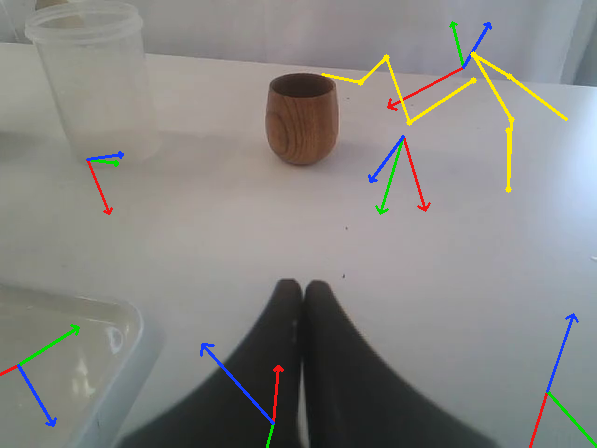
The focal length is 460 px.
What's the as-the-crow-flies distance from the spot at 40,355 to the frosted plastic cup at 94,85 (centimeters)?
Roughly 27.2 cm in a straight line.

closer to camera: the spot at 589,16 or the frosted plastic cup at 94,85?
The nearer one is the frosted plastic cup at 94,85.

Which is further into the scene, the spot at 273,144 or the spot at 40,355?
The spot at 273,144 lies farther out.

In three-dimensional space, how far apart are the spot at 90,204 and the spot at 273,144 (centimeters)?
It's about 19.5 cm.

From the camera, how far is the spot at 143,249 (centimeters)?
Approximately 40.0 cm.

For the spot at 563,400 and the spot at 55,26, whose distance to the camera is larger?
The spot at 55,26 sits farther back.

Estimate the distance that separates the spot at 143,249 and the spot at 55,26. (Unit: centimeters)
That's roughly 25.4 cm.

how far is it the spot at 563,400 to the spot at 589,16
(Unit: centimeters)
63.3 cm

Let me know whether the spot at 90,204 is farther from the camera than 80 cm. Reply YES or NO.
NO

